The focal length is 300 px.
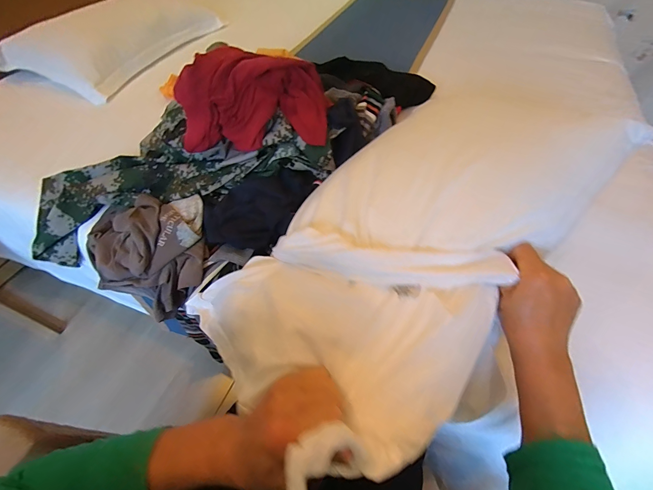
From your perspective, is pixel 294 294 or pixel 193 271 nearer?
pixel 294 294

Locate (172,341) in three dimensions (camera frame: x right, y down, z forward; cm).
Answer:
(-54.3, 33.9, 105.6)

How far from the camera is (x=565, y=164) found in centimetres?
43.3

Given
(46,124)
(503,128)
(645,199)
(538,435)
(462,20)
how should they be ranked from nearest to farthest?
1. (538,435)
2. (503,128)
3. (645,199)
4. (46,124)
5. (462,20)

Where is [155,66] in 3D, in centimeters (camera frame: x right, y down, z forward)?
(-62.9, -65.4, 110.0)

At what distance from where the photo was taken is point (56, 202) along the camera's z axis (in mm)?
648

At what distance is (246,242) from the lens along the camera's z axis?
21.91 inches

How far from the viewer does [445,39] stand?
1.079 meters

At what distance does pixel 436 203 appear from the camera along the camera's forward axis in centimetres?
35.1

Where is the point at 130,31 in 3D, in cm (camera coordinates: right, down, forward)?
(-73.7, -80.1, 112.3)

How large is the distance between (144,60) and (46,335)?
1.099m

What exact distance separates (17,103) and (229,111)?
92.2 centimetres

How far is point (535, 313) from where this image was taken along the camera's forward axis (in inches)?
12.10

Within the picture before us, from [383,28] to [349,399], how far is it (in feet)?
4.684

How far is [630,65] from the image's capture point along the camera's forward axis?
1371mm

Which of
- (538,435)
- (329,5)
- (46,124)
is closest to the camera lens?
(538,435)

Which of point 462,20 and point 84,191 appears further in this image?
point 462,20

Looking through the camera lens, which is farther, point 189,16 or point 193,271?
point 189,16

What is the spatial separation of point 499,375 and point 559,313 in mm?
114

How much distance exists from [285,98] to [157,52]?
3.025ft

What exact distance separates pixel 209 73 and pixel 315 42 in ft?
2.733

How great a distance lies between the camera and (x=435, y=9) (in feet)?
4.121

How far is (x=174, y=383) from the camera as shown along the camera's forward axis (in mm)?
998
